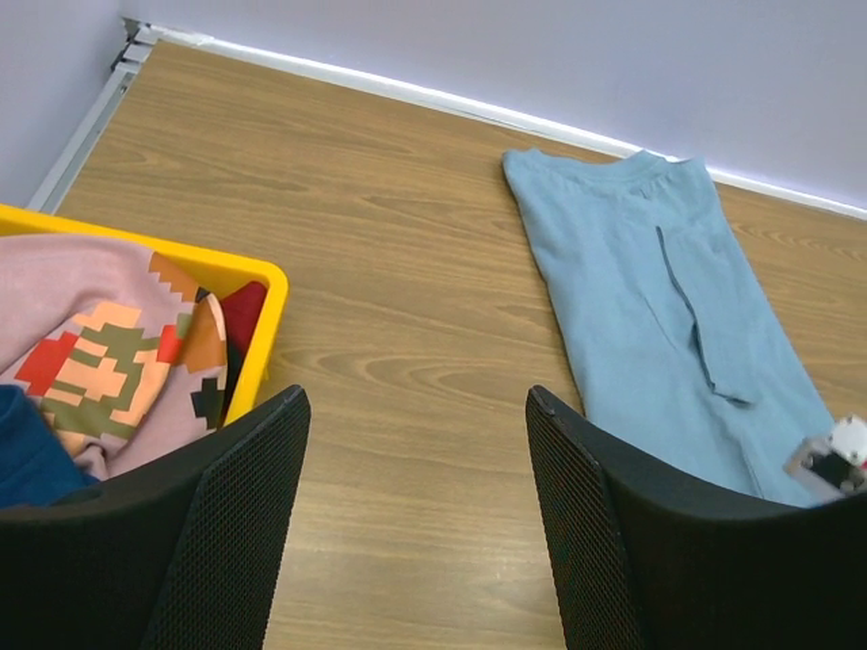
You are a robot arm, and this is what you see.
Q1. How far do I need to slide sideways to line up with the yellow bin located at (272, 306) (inches)?
A1. 3.9 to the left

Q2. How far apart are the jaw tips and the pink patterned t-shirt located at (122, 352) (inches)?
A2. 7.9

Q3. How far is the yellow bin located at (272, 306) in front of your fingers, counting only the direction they point (inches)?
A3. 5.9

